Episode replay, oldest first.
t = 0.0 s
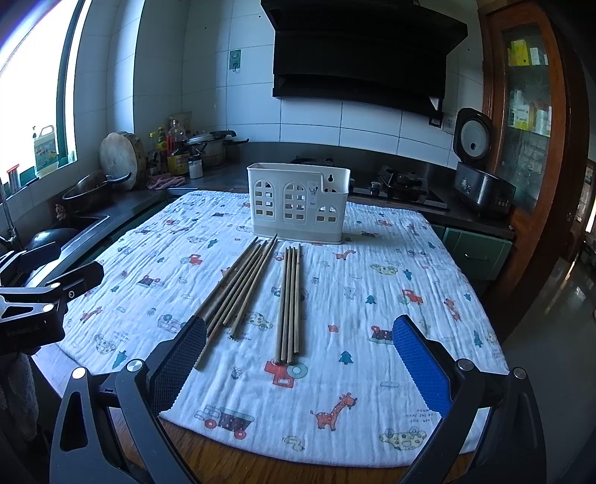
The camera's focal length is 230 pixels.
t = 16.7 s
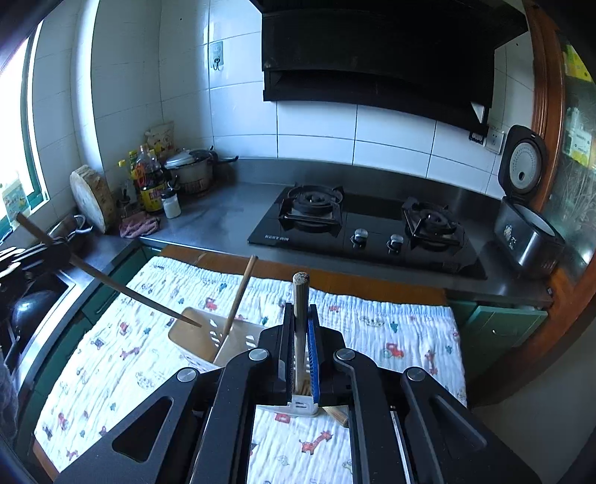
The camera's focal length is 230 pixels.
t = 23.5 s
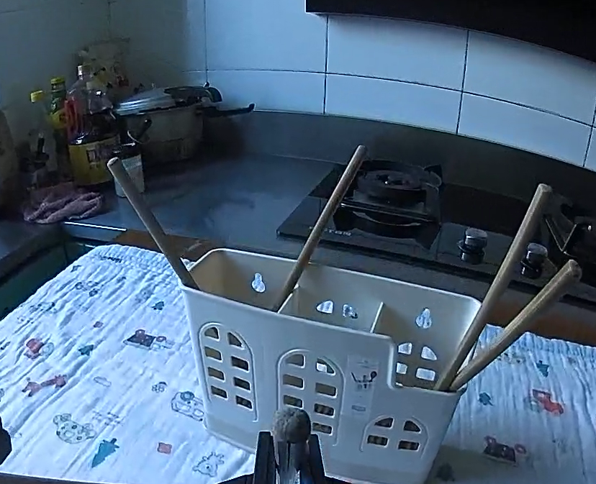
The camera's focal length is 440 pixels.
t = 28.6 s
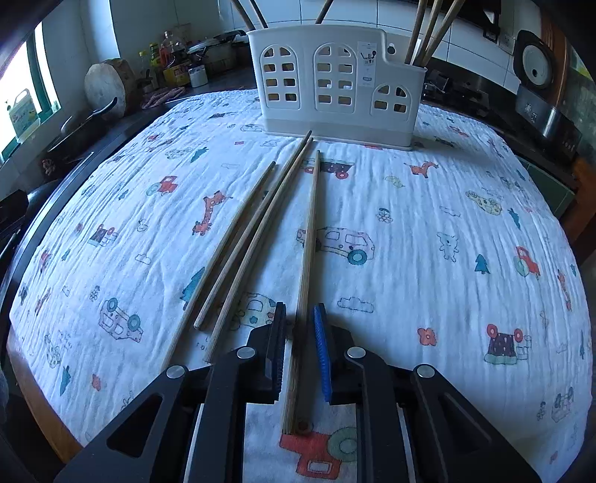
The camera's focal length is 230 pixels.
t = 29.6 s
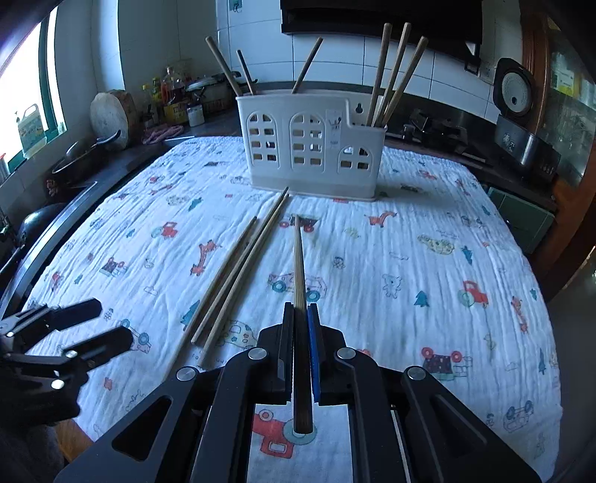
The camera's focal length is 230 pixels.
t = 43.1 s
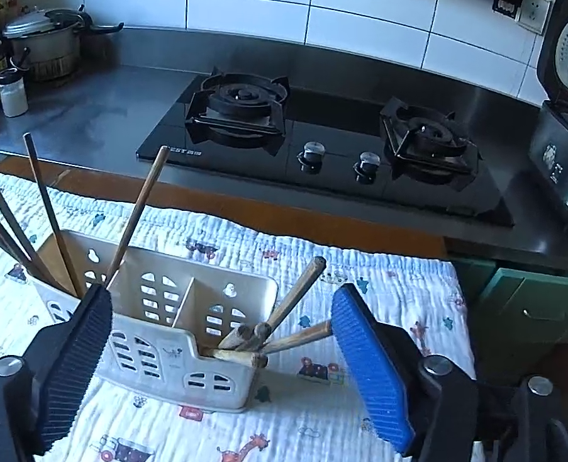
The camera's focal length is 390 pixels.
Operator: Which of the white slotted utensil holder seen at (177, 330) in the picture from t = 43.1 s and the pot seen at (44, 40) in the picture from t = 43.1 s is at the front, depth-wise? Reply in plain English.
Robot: The white slotted utensil holder sits closer.
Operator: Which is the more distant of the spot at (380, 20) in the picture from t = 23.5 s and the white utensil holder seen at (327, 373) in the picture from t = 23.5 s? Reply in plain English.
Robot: the spot at (380, 20) in the picture from t = 23.5 s
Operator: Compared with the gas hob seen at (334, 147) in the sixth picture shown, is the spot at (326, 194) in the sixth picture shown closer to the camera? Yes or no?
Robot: Yes
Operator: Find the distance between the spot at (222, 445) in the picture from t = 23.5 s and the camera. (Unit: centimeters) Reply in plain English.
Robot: Looks like 32.7 cm.
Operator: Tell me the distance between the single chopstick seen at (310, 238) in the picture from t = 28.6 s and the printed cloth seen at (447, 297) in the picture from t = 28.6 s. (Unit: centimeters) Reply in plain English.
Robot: That's roughly 10.2 cm.
